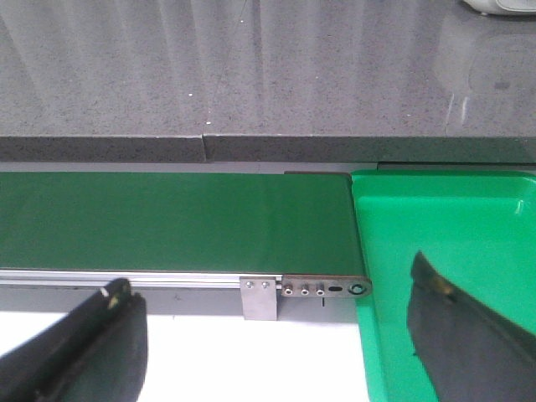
How far do I need to slide sideways to line up with the metal bracket at (257, 291) in centimeters? Answer in JSON. Positive means right.
=> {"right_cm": -1.2}
How much does the wrist need to advance for the fingertips to be even with the metal bracket at (257, 291) in centimeters? Answer in JSON.
=> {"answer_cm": 23.2}
